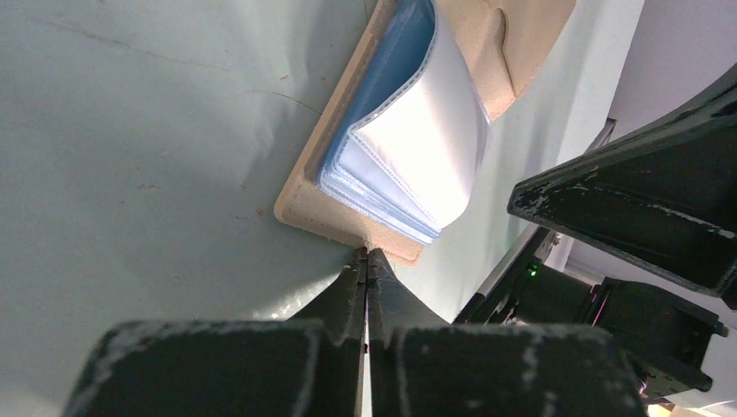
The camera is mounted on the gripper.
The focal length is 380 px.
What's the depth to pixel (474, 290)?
Depth: 30.2cm.

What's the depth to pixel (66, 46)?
Depth: 6.0cm.

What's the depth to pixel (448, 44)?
Depth: 11.4cm.

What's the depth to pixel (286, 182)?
Depth: 10.6cm.

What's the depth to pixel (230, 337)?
Depth: 3.3cm.

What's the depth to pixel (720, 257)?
Depth: 13.3cm.

